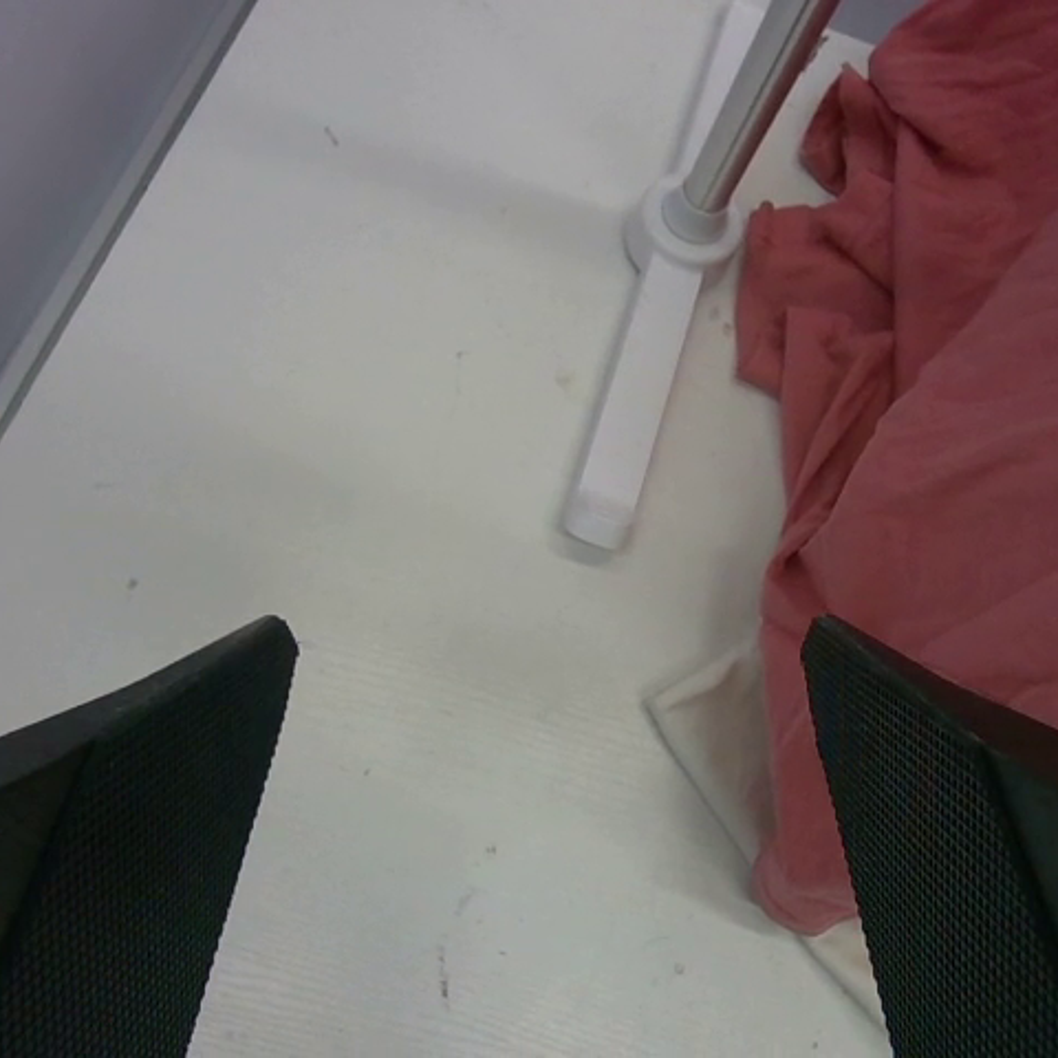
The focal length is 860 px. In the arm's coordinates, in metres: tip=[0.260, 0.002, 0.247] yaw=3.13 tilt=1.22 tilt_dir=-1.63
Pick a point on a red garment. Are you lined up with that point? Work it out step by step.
Red garment: at (1015, 340)
Spot straight below the gripper: (475, 793)
Offset right in the picture: about 0.178 m
Offset up in the picture: about 0.146 m
Picture right, in the arm's axes = (cos(yaw), sin(yaw)) = (cos(3.13), sin(3.13)) = (-1.000, 0.012)
Picture up, in the arm's axes = (-sin(yaw), cos(yaw)) = (-0.012, -1.000)
Move = offset right * picture right + offset up * picture up = 0.178 * (-1.000, 0.012) + 0.146 * (-0.012, -1.000) = (-0.180, -0.144) m
Goal = tip + move = (0.260, 0.002) + (-0.180, -0.144) = (0.080, -0.142) m
Length of the move = sqrt((-0.180)^2 + (-0.144)^2) = 0.231 m
Lined up (within 0.02 m)? 0.231 >= 0.02, so no
